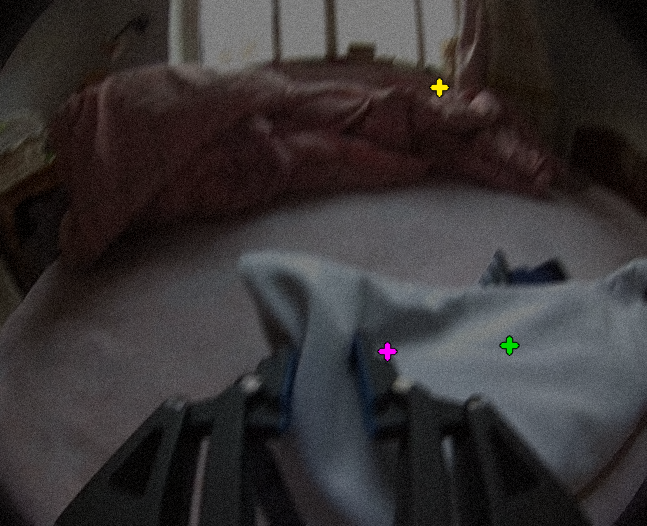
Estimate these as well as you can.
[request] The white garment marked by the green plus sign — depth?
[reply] Roughly 13.7 cm
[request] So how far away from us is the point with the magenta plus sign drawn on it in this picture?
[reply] Roughly 14.1 cm
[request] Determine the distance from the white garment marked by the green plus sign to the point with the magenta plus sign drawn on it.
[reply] Roughly 9.5 cm
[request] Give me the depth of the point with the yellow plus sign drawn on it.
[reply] Roughly 86.2 cm
